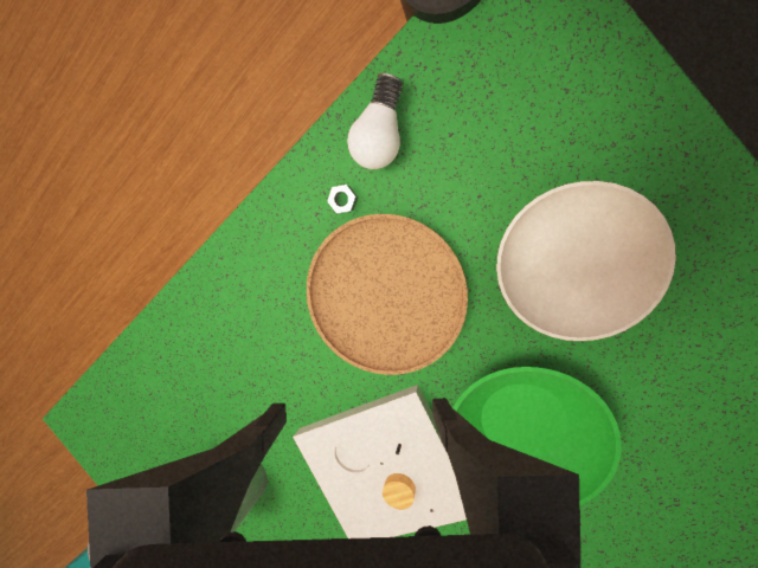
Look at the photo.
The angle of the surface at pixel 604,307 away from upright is 48 degrees.
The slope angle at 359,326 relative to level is 0 degrees.
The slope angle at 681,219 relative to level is 0 degrees.
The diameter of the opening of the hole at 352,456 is 4 centimeters.
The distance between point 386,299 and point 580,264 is 19 centimeters.
